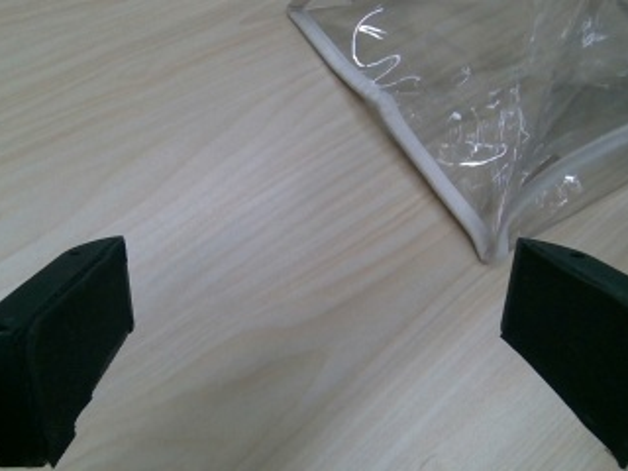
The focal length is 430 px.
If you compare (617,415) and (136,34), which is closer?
(617,415)

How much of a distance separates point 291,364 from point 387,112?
0.152 m

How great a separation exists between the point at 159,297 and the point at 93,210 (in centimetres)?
5.6

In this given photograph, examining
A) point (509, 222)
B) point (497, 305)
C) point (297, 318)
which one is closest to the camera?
point (297, 318)

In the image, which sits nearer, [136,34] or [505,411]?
[505,411]

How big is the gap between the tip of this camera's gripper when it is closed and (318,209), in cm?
10.9

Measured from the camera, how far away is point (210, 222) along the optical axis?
8.12 inches

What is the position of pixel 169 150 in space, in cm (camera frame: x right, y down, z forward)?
(-7.6, -4.5, 22.0)

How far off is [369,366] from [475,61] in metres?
0.212

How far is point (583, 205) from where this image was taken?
0.253 metres

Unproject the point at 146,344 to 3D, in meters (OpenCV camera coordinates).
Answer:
(-0.072, 0.047, 0.178)

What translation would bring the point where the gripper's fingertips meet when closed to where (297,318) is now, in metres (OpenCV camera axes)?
(-0.008, 0.031, 0.081)

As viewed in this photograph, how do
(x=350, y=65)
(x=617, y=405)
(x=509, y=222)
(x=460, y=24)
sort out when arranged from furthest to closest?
(x=460, y=24), (x=350, y=65), (x=509, y=222), (x=617, y=405)

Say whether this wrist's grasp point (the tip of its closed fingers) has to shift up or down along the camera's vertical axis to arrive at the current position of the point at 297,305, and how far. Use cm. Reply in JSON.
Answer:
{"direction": "down", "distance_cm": 2.5}

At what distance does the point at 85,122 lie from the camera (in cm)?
21.8

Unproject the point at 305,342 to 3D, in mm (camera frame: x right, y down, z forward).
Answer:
(-4, 48, 191)

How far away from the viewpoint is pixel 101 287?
77mm

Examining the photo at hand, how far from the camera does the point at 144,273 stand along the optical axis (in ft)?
0.623

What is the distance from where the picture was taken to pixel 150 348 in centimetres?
17.8

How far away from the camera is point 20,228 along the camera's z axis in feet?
0.616

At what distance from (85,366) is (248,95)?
0.202 m

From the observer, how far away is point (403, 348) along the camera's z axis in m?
0.199

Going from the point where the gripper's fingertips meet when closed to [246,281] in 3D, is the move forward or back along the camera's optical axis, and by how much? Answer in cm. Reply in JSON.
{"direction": "forward", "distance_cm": 8.4}

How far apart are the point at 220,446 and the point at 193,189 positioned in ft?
0.392

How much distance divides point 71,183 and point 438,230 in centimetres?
18.8

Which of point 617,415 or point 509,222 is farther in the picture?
point 509,222

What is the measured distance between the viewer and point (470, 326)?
20.9 cm
